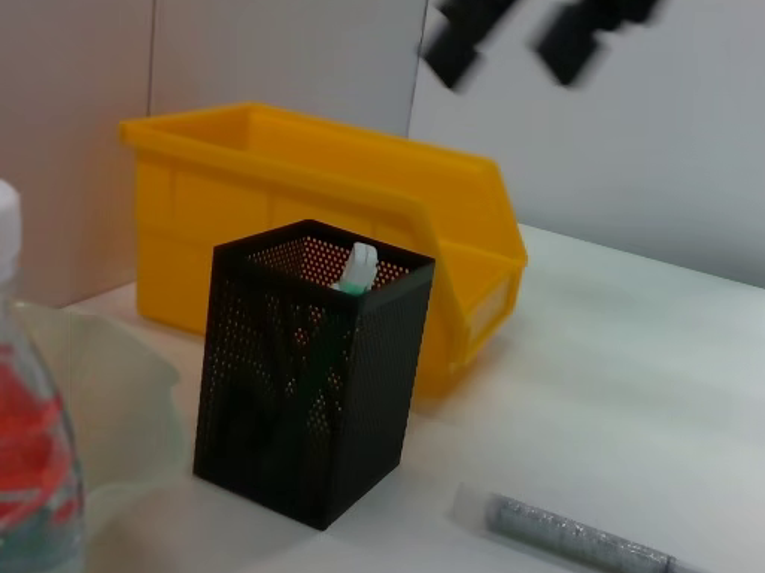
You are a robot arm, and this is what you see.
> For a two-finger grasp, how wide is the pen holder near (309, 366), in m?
Best guess: 0.095 m.
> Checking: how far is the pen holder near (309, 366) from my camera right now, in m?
The pen holder near (309, 366) sits about 0.372 m away.
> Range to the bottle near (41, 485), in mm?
207 mm from the camera.
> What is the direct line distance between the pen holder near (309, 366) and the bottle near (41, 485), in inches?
Roughly 6.6 in.
